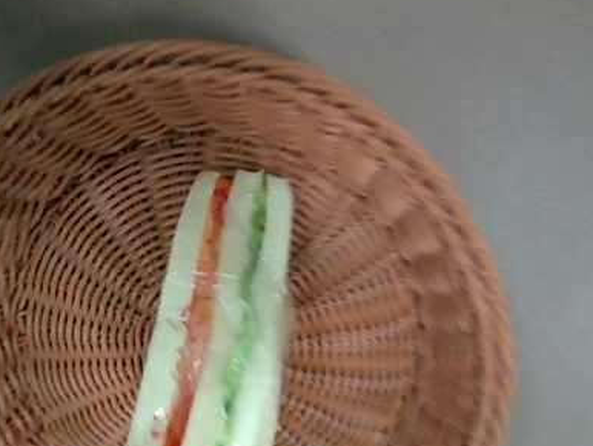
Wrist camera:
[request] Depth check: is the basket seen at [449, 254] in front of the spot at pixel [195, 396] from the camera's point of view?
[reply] No.
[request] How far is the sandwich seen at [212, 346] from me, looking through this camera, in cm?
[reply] 23 cm.
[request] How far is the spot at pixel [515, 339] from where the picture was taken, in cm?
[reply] 31 cm.
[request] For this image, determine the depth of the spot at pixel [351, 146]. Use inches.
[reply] 10 in.
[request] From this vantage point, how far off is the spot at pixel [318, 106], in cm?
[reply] 25 cm.
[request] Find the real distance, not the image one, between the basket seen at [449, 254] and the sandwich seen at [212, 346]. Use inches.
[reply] 4 in.
